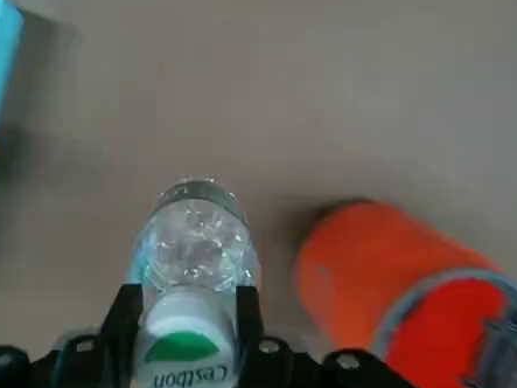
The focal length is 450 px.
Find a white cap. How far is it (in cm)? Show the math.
Position in the image: (184, 347)
Edge pixels: (135, 351), (235, 351)
Size in pixels = 235 - 135 = 100 px
Real size ~ 2.8 cm
Depth = focal length * real size / size in pixels = 450 * 2.8 / 100 = 12.6 cm
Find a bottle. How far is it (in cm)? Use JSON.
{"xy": [193, 255], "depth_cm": 16.4}
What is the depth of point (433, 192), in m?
0.595
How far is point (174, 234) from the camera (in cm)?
17.4
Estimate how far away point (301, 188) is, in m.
0.571
